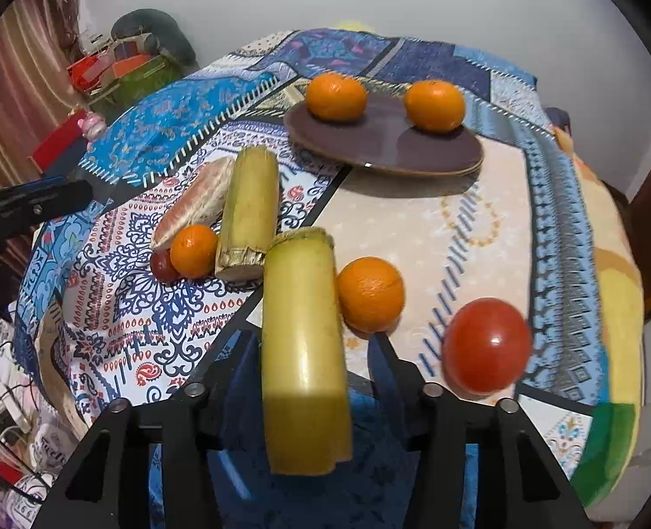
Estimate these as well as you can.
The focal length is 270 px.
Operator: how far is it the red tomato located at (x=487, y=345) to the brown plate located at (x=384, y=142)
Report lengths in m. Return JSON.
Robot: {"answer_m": 0.203}
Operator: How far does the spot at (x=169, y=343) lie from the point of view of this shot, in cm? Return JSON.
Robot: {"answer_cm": 13.0}
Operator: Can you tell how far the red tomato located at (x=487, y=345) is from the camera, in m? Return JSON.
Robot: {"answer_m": 0.102}
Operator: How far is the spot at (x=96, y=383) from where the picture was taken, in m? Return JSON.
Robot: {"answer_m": 0.108}
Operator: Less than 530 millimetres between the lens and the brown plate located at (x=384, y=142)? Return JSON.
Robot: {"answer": true}
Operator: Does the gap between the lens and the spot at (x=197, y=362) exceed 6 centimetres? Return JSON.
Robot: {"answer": true}
